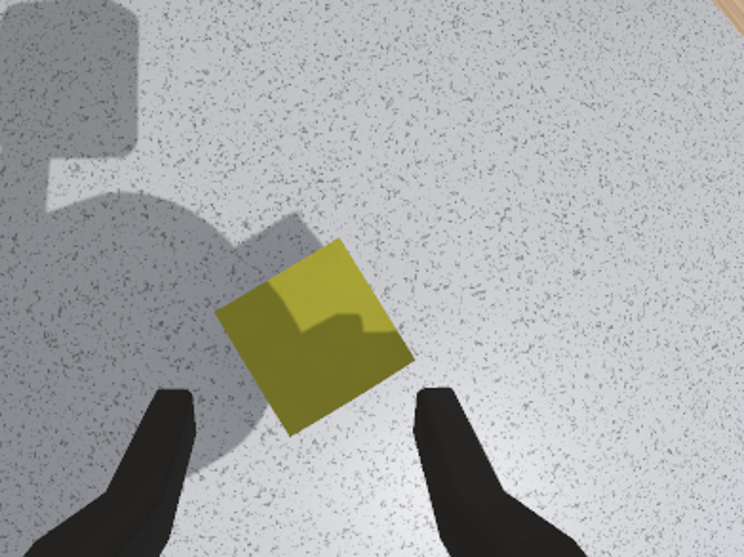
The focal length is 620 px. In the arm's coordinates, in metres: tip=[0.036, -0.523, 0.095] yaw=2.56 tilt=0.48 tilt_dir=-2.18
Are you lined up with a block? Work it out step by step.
Block: at (314, 337)
Spot straight below the gripper: (302, 394)
Gap right in the image ≈ 0.003 m
Gap up in the image ≈ 0.014 m
Image right, in the arm's axes = (cos(yaw), sin(yaw)) = (cos(2.56), sin(2.56)) = (-0.836, 0.549)
Image up, in the arm's axes = (-sin(yaw), cos(yaw)) = (-0.549, -0.836)
Move = gap right × image right + gap up × image up = 0.003 × (-0.836, 0.549) + 0.014 × (-0.549, -0.836) = (-0.010, -0.010) m
Goal = tip + move = (0.036, -0.523) + (-0.010, -0.010) = (0.026, -0.533) m
Distance to move = √((-0.010)² + (-0.010)²) = 0.014 m
Lined up (within 0.02 m)? 0.014 < 0.02, so yes
